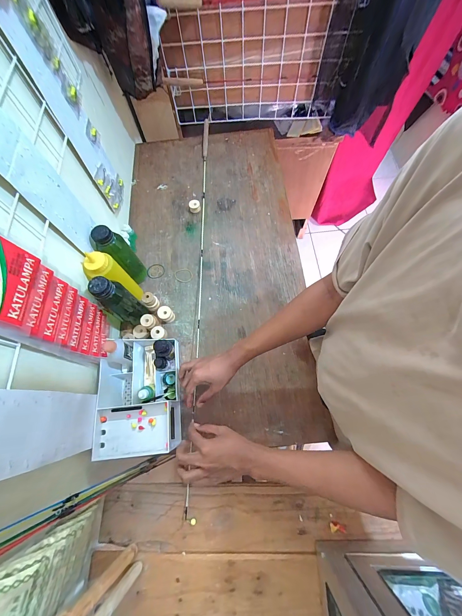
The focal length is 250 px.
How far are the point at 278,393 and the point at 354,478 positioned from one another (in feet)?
0.805

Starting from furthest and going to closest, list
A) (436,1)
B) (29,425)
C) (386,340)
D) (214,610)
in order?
1. (436,1)
2. (214,610)
3. (29,425)
4. (386,340)

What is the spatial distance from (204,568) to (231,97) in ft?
4.047

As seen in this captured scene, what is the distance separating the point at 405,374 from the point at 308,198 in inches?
47.41

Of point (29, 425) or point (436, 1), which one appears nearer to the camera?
point (29, 425)

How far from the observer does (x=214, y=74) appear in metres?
0.792

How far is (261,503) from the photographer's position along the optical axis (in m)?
0.426

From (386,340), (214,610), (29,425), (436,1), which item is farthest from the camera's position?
(436,1)

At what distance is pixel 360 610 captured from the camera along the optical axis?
0.281 m

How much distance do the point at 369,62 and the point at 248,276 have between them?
2.310ft

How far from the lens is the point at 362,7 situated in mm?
651

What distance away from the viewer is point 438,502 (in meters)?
0.205

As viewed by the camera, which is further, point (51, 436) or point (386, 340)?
point (51, 436)

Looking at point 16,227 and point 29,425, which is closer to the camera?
point 29,425

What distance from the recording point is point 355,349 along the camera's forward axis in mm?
320

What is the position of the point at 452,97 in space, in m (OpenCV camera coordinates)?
(1.107, -1.051, 1.230)

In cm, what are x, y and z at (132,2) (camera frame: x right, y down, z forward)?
(-20.0, -62.0, 49.9)

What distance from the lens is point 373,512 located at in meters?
0.313

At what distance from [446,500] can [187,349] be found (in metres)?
0.499

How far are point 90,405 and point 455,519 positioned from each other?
0.520 meters

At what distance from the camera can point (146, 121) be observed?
970 millimetres

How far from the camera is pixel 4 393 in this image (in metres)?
0.278

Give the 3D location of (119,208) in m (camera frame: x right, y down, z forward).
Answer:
(-0.305, -0.273, 0.672)
